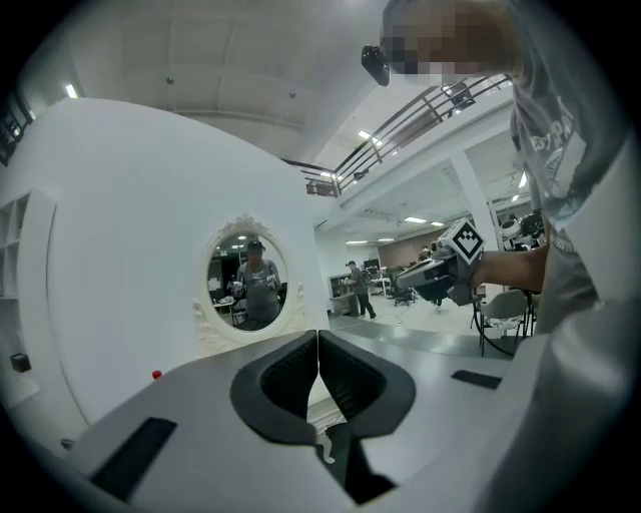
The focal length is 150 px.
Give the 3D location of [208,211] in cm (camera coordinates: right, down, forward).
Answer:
(-59.1, -24.7, 69.7)

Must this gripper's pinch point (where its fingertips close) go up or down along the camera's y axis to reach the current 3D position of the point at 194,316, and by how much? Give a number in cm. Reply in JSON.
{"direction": "down", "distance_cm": 22.9}

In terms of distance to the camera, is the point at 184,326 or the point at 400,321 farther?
the point at 400,321

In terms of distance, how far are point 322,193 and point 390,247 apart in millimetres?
2903

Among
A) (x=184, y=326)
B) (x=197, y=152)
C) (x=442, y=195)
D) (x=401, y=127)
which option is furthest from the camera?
(x=442, y=195)

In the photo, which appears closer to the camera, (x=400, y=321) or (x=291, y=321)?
(x=291, y=321)

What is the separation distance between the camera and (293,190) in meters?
1.023

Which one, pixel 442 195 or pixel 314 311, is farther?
pixel 442 195

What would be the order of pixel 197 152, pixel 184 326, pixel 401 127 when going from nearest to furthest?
pixel 184 326
pixel 197 152
pixel 401 127

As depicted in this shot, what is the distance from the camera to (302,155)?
180.47 inches

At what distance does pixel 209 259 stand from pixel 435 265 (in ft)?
2.918

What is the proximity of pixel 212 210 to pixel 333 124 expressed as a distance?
4257 mm

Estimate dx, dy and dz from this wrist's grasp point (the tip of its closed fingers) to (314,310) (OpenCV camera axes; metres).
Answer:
(-0.030, 0.284, 0.829)

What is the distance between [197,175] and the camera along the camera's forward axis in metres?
0.685

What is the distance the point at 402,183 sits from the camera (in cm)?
207.2

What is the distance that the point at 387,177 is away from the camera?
2.216 meters

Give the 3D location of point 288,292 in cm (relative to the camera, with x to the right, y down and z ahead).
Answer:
(-17.0, 20.0, 85.6)

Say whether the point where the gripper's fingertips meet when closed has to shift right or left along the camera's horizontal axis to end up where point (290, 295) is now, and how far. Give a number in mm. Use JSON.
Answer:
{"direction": "left", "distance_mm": 166}

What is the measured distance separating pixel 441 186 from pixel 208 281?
3674mm

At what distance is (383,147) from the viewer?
228.7 cm

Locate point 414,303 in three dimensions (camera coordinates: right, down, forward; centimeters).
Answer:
(276.0, 131.4, 384.8)

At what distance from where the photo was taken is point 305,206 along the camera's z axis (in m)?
1.059

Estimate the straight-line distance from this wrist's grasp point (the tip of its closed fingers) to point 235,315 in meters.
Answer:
0.792

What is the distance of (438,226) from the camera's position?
412.2 centimetres

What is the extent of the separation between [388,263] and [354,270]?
5.268 ft

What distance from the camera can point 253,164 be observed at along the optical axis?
0.889 m

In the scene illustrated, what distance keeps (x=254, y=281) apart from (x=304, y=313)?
349mm
